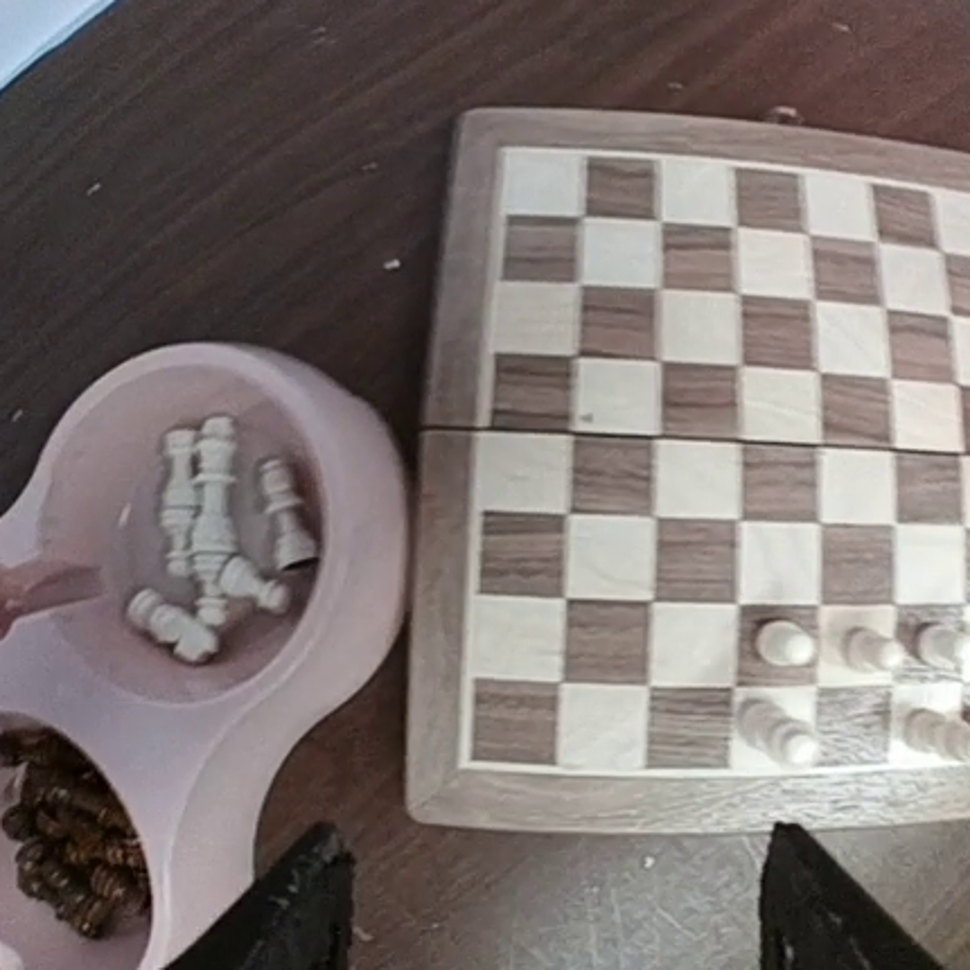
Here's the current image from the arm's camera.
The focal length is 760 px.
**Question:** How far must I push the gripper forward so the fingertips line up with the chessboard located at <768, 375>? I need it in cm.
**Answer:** 20.4 centimeters.

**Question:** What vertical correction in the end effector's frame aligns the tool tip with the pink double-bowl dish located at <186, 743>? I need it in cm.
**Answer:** 9.4 centimeters down.

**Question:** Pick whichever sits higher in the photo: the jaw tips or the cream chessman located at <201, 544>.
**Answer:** The cream chessman located at <201, 544>.

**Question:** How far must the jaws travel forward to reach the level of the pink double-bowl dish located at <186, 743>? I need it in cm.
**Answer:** 10.8 centimeters.

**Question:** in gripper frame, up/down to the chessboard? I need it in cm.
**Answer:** 0.6 centimeters up.

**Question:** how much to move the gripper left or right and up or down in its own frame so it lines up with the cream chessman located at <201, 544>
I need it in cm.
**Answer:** 13.6 centimeters left / 5.0 centimeters down.

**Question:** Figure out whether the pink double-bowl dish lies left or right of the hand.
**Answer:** Left.

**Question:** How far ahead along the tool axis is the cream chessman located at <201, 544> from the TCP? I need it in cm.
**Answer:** 16.9 centimeters.

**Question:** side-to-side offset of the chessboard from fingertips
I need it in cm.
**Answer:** 7.8 centimeters right.

